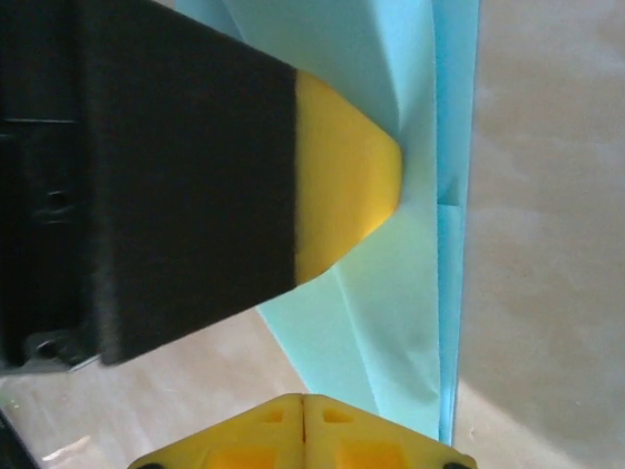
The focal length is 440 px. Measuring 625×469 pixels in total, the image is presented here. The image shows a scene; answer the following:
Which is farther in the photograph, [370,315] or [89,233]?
[370,315]

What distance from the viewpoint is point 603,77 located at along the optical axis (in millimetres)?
79

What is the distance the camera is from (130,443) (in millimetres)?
209

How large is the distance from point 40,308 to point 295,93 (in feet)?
0.18

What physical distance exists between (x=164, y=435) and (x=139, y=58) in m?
0.18

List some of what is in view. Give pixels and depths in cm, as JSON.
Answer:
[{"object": "paper plane", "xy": [399, 314], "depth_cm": 10.9}]

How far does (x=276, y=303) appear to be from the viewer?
0.13 metres

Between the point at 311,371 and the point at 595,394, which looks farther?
the point at 311,371

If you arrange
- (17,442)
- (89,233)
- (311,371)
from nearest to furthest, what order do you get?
(89,233), (311,371), (17,442)

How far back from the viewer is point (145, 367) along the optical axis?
18.8 centimetres

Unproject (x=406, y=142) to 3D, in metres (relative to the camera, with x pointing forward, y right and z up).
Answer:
(0.102, 0.021, 0.021)

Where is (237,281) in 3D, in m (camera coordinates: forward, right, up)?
(0.069, -0.012, -0.007)

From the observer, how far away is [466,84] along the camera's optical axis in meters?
0.09

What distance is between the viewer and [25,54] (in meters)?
0.06

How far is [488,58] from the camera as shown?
0.09 meters

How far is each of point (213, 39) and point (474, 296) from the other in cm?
7.4

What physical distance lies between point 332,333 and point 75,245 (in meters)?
0.07

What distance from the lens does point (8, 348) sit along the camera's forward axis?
0.231ft
